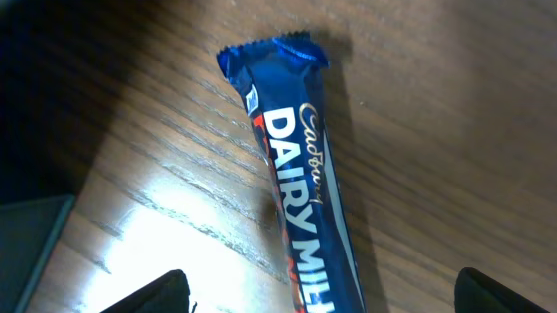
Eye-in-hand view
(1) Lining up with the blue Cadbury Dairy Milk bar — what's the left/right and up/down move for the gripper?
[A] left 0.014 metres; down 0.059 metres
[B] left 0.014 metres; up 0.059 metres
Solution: B
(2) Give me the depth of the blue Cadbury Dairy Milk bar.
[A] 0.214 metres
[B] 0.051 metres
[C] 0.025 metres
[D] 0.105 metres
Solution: D
